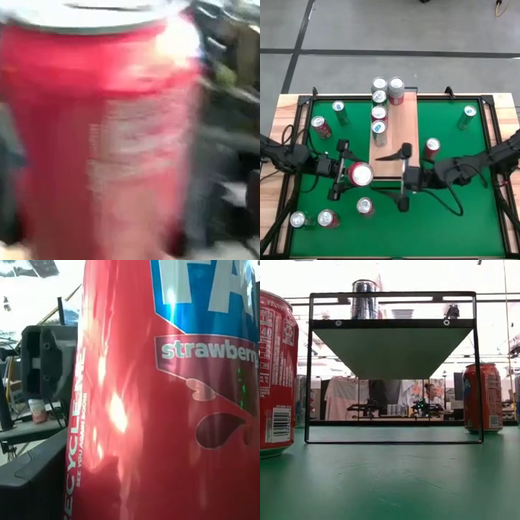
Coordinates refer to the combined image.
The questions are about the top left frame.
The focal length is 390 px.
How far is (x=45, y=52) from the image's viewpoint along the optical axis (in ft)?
0.35

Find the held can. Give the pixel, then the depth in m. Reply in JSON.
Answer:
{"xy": [98, 127], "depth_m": 0.112}

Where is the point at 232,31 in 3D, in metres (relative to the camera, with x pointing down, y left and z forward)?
(-0.998, -1.014, 4.096)

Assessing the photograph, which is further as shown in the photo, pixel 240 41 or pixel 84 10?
pixel 240 41

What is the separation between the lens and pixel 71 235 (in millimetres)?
134

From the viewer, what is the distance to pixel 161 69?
0.11 meters

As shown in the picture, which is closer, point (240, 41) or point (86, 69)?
point (86, 69)

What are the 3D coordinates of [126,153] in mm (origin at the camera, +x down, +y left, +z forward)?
(7, 1, 118)

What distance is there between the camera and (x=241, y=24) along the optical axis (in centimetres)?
408.4

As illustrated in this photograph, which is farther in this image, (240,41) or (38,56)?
(240,41)

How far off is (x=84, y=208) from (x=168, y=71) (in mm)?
51

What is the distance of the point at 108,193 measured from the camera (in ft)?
0.41

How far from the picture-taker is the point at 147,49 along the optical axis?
113 millimetres

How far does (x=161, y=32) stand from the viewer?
0.12m

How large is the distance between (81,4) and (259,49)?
170.04 inches

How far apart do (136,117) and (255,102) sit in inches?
171.20

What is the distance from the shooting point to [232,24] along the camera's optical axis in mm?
4080
